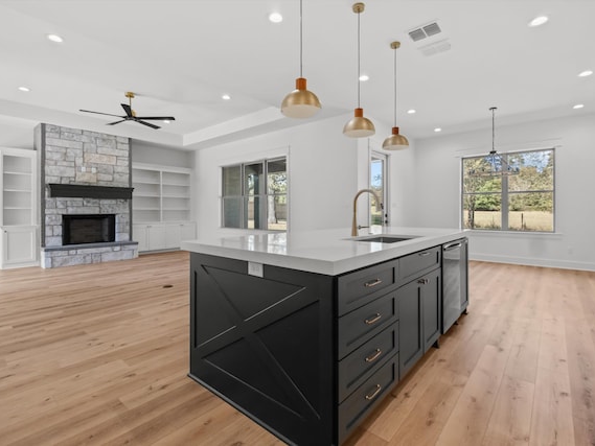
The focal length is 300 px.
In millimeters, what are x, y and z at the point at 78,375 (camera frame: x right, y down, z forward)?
(-1484, 1041, 2098)

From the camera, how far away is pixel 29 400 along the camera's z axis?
182 cm

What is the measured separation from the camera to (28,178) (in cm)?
651

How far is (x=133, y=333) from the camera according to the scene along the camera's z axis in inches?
110

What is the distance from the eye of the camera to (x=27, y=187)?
6.54 metres

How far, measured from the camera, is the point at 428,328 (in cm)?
216

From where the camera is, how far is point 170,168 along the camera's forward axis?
8566 millimetres

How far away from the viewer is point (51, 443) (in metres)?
1.47

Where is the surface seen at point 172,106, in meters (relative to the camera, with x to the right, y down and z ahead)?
(-2.37, -2.23, 5.79)

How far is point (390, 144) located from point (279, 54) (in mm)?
1687

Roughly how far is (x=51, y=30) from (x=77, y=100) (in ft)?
8.55

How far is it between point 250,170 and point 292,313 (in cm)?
653

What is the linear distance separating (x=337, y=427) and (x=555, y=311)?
3321mm

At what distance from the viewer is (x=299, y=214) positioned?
6299mm

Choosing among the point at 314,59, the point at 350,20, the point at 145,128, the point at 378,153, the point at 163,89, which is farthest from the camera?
the point at 145,128

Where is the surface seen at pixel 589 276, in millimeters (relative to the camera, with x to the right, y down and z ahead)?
(4961, 907, 4894)

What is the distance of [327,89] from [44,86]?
455cm

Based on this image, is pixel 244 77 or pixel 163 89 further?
pixel 163 89

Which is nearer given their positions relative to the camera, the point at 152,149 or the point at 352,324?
the point at 352,324

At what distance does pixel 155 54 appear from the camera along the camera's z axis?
3541 millimetres

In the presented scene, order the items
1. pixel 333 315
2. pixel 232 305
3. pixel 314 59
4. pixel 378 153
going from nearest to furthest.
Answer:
pixel 333 315, pixel 232 305, pixel 314 59, pixel 378 153

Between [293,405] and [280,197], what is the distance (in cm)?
562
